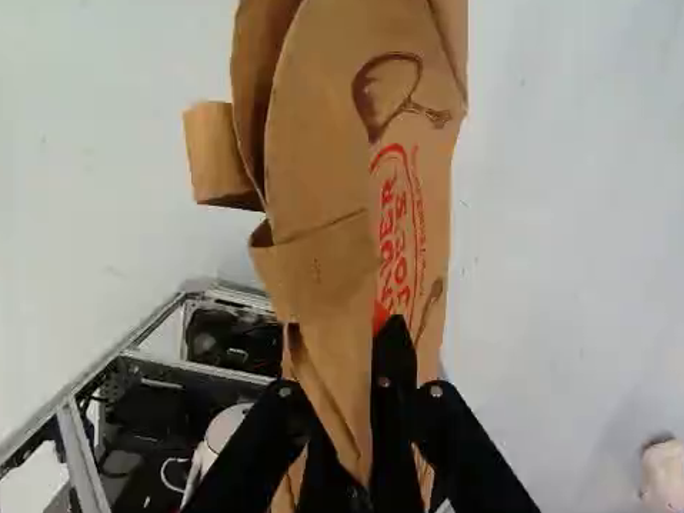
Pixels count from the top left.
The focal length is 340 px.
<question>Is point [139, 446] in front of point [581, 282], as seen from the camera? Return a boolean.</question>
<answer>true</answer>
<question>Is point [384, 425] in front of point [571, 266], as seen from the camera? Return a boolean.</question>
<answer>true</answer>
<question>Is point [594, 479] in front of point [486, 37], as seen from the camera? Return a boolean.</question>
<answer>false</answer>
